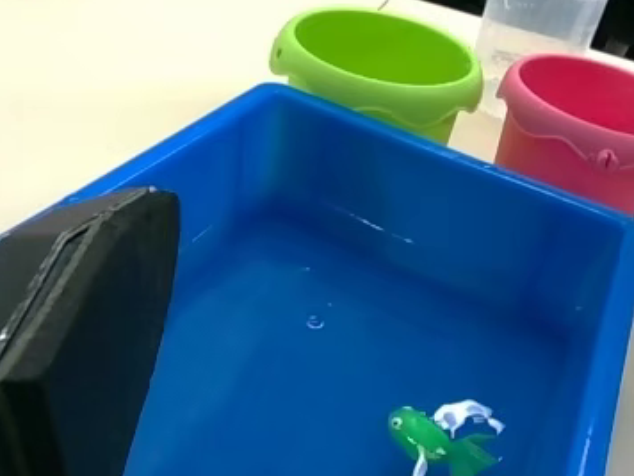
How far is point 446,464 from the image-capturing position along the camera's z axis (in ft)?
0.836

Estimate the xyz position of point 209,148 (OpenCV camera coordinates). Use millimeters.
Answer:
(-48, -40, 314)

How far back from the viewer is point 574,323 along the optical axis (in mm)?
316

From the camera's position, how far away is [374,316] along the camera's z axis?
334 mm

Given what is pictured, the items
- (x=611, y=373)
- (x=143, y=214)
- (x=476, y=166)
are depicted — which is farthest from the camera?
(x=476, y=166)

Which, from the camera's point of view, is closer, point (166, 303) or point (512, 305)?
point (166, 303)

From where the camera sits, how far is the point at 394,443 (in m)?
0.266

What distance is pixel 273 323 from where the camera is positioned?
1.059ft

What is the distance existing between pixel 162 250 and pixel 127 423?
2.4cm

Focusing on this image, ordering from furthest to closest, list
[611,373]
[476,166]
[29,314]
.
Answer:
[476,166]
[611,373]
[29,314]

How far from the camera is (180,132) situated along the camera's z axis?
30.2 centimetres

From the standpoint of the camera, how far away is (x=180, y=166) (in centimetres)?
29.8

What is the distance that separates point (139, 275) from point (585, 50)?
0.528m

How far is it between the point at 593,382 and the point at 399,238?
0.496ft

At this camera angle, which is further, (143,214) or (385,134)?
(385,134)

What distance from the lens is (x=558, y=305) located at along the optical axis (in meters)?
0.321

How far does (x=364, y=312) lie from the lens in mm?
334

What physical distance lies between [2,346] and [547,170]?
13.31 inches

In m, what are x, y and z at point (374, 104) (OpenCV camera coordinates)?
(0.028, -0.067, 0.346)

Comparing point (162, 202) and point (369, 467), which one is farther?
point (369, 467)

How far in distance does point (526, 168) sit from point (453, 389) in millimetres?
143

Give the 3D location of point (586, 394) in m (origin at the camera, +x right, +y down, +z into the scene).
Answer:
(0.082, 0.048, 0.211)
